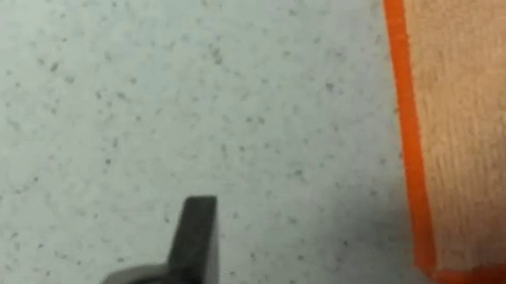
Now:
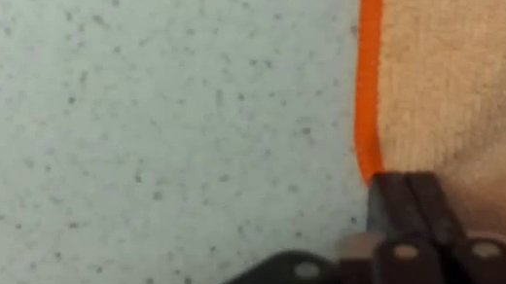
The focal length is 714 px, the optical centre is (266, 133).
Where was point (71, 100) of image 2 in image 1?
[107, 161]
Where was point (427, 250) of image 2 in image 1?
on the gripper
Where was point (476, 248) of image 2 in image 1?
on the gripper
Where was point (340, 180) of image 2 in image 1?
[330, 211]
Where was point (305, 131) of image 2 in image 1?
[297, 173]
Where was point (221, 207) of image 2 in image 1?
[235, 239]
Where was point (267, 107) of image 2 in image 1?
[263, 155]
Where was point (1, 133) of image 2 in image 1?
[57, 191]
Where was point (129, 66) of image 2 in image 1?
[150, 131]
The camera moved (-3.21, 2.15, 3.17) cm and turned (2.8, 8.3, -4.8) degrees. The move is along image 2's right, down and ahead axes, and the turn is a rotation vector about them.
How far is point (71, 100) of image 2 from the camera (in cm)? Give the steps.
In image 1: (107, 161)
Lens distortion: small
With the camera's turn undone = (107, 161) rotated by (-2.8, -8.3, 4.8) degrees = (-10, 180)
Disparity in x = -10 − 71 = -81 px
Pixels from centre = -10 − 266 = -276 px
Depth = (focal length × move right − pixels from centre × move ahead) / disparity = (714 × (-3.21) − (-276) × 3.17) / (-81) = (-2291.94 − (-874.92)) / (-81) = -1417.02 / (-81) = 17.5 cm
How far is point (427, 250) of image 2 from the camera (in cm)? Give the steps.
In image 1: it moves with the camera, so can't triangulate
Depth by eye ≈ 12.8 cm
